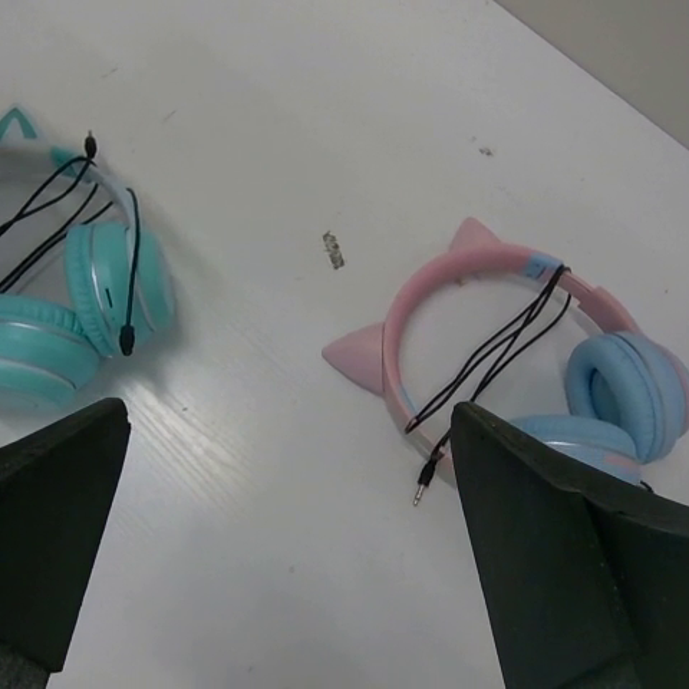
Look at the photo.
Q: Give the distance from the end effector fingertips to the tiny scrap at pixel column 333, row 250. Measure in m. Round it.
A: Roughly 0.30 meters.
